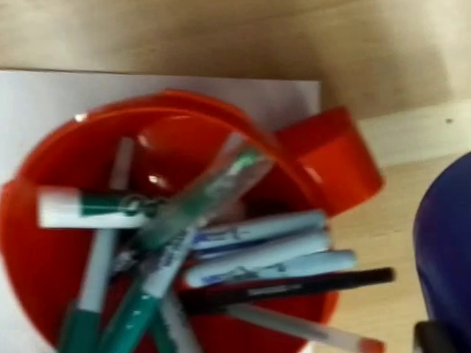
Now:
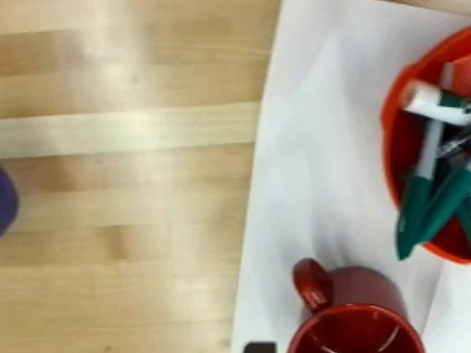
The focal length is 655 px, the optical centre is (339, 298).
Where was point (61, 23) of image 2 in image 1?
out of view
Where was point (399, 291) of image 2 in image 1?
out of view
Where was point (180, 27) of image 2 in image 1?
out of view
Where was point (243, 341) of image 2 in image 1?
out of view
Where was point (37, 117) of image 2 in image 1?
out of view
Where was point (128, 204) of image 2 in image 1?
out of view
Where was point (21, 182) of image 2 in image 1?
out of view
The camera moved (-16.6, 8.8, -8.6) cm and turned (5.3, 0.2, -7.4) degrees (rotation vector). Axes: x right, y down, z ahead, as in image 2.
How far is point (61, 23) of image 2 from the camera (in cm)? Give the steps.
Match in image 1: out of view, so can't triangulate
Depth ≈ 41.8 cm
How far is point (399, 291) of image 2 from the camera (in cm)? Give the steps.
Match in image 1: out of view, so can't triangulate
Depth ≈ 47.7 cm
